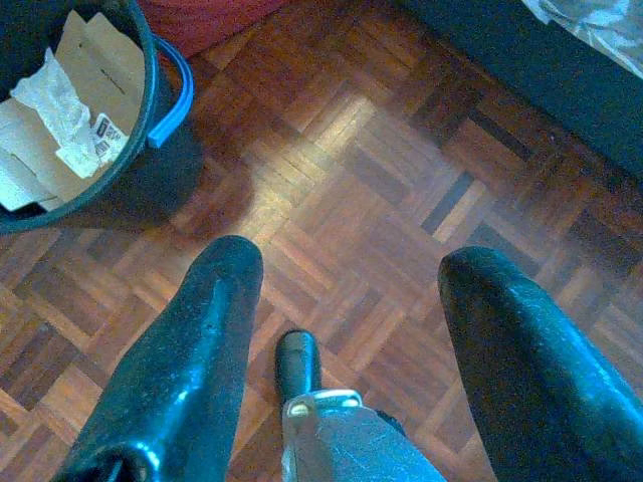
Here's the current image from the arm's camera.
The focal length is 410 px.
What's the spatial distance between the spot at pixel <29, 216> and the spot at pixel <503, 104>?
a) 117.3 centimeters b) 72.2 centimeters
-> b)
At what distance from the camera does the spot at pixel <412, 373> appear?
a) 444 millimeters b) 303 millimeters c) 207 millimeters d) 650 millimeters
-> d)
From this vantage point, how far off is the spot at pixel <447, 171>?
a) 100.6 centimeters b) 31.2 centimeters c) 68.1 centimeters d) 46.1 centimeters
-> c)
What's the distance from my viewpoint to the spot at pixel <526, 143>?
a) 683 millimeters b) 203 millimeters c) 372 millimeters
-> a)
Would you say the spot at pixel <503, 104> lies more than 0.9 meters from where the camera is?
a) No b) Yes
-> a)
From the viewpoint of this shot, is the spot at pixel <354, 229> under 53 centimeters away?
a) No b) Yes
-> a)
